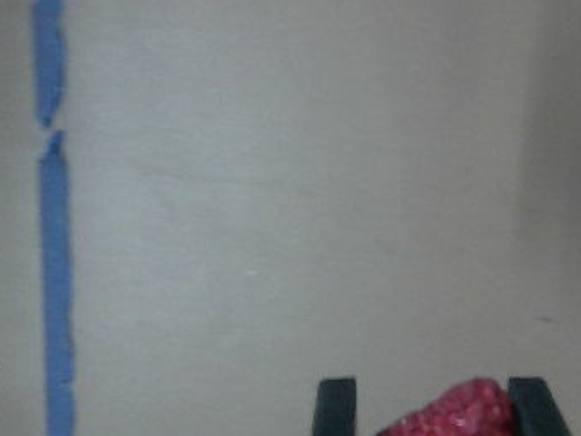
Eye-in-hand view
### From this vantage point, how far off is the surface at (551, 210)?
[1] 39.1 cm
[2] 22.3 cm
2

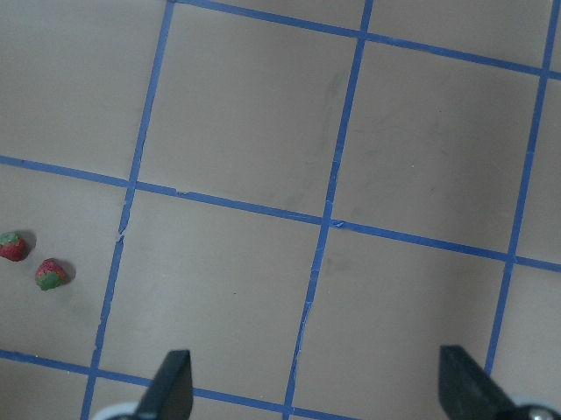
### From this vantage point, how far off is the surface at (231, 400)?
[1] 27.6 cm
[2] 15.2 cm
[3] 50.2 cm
3

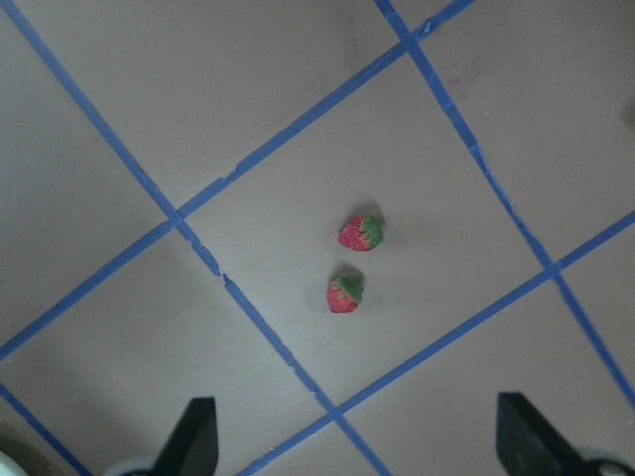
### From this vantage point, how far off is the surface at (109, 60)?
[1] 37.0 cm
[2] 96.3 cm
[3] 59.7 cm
1

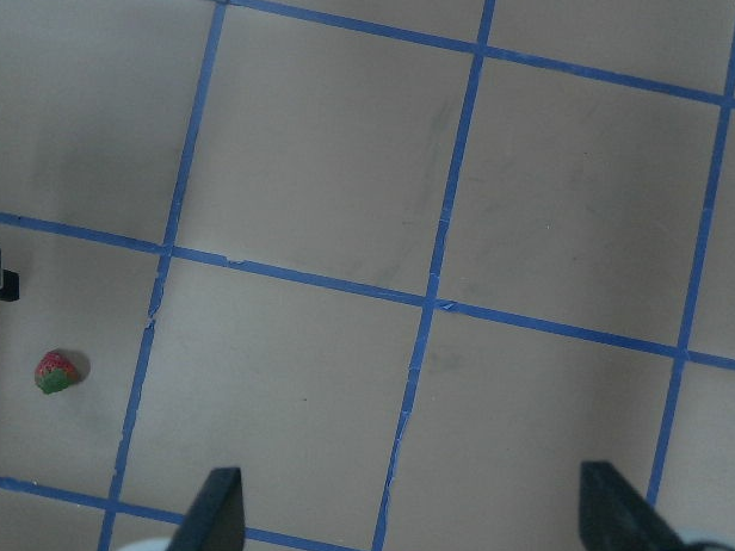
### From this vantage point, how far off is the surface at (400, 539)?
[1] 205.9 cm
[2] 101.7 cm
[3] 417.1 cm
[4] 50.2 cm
4

